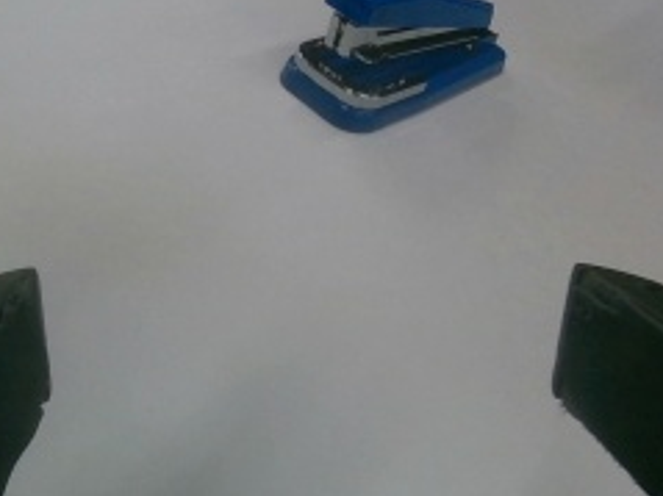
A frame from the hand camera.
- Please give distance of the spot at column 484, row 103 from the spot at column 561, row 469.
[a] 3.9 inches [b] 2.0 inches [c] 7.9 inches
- [c] 7.9 inches
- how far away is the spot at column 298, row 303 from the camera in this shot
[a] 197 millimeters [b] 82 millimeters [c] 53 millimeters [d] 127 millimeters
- [a] 197 millimeters
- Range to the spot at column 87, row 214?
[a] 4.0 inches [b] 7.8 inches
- [b] 7.8 inches
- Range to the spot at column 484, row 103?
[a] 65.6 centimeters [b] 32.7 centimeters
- [b] 32.7 centimeters
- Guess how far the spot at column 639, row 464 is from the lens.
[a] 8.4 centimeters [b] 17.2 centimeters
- [a] 8.4 centimeters
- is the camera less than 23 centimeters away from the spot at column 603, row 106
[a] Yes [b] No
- [b] No
